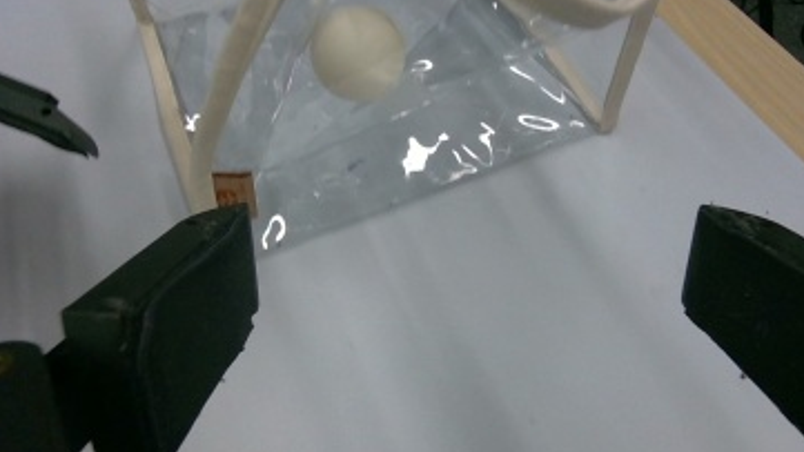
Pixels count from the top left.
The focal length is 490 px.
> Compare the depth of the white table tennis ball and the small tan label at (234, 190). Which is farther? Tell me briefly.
Looks like the small tan label.
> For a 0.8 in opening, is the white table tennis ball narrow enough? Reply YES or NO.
NO.
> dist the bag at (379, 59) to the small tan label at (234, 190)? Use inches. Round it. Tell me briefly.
Roughly 4 in.
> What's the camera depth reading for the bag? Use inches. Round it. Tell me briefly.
Roughly 8 in from the viewpoint.
